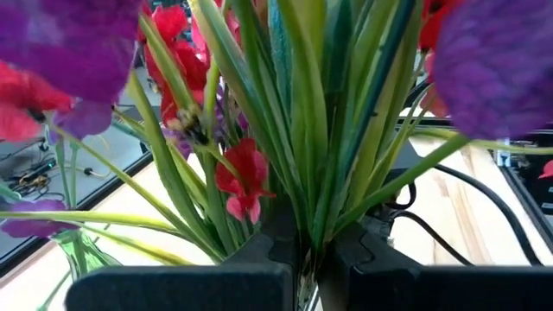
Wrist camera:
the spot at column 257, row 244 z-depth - 6.7 centimeters.
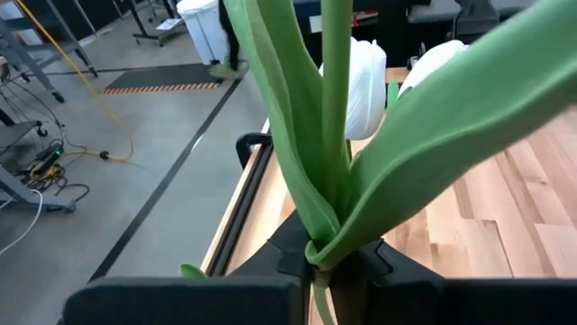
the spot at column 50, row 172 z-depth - 212.7 centimeters.
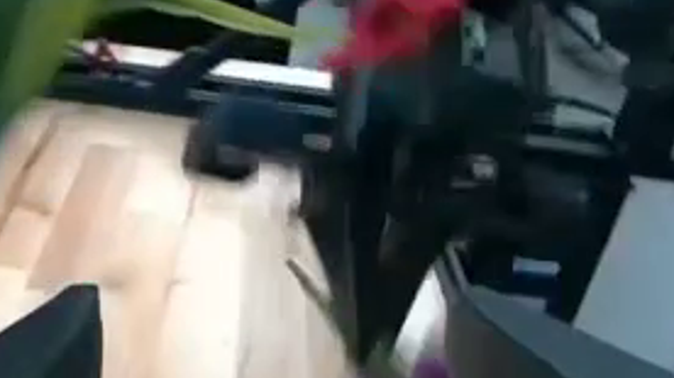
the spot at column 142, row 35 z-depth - 99.0 centimeters.
